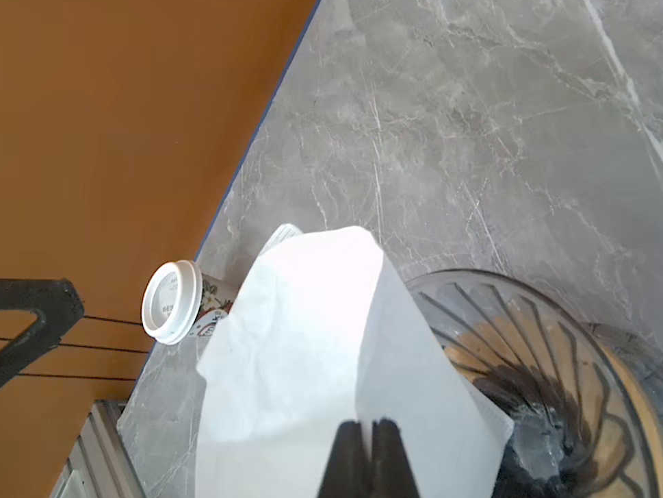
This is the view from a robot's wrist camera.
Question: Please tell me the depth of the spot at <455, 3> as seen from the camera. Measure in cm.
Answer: 39.6 cm

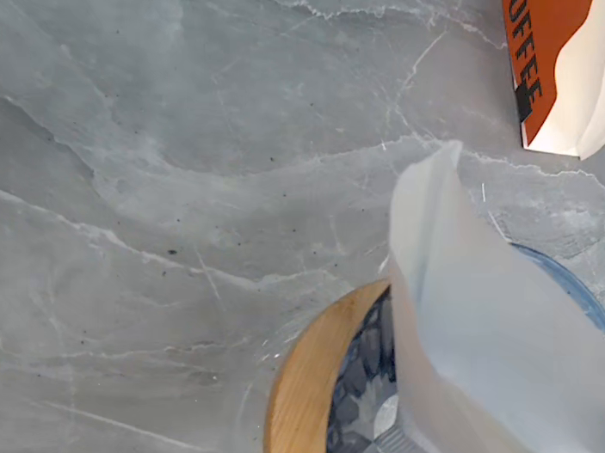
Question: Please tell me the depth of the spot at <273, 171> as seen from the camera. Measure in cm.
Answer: 33.3 cm

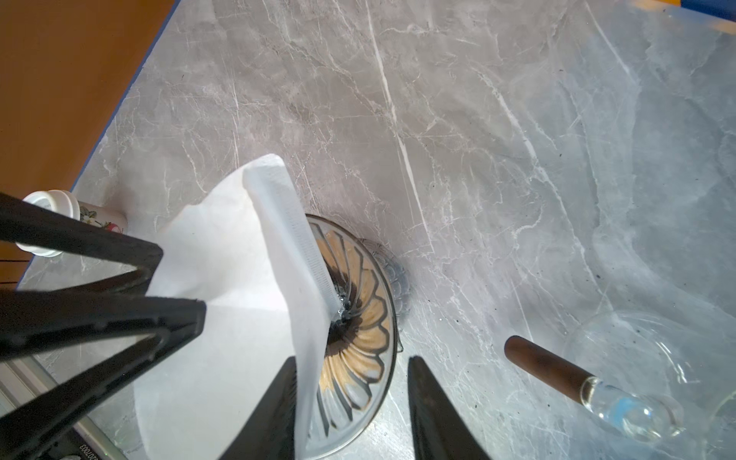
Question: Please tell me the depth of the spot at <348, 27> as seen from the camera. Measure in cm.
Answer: 33.8 cm

